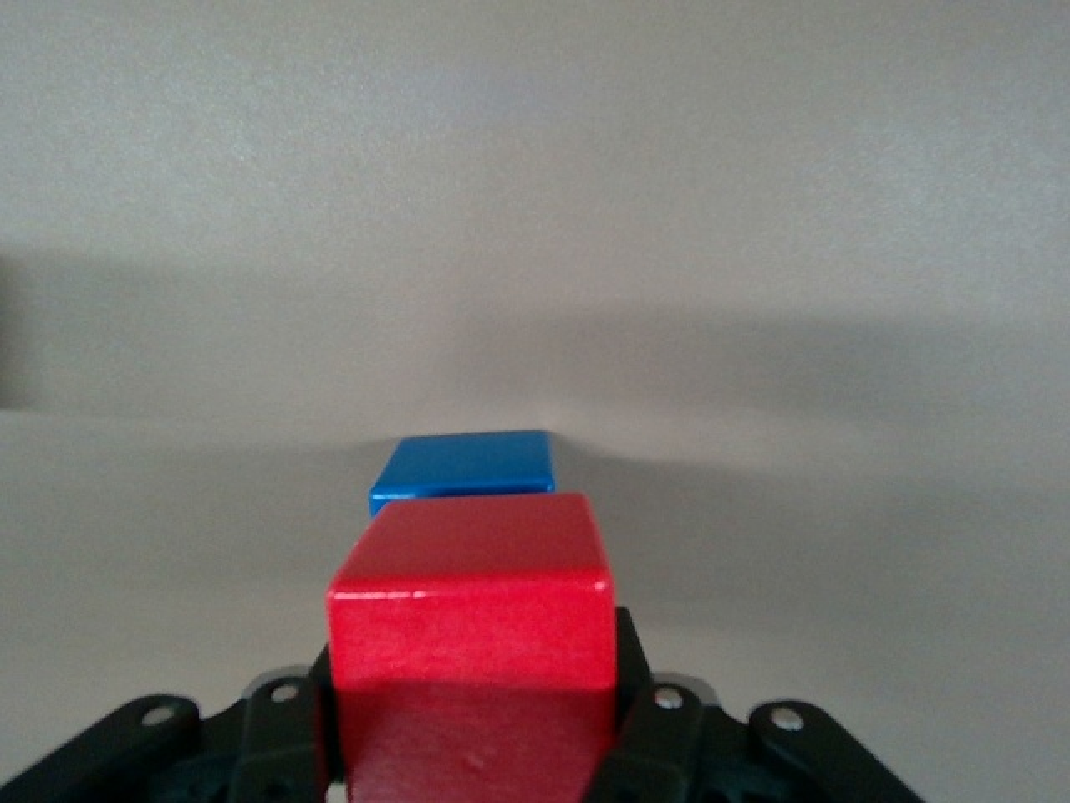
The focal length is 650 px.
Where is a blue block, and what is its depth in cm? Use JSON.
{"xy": [473, 464], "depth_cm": 19.1}
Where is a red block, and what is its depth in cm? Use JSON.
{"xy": [473, 636], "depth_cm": 11.8}
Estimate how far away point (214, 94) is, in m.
0.19
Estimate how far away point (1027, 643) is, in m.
0.24
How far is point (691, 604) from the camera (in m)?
0.23
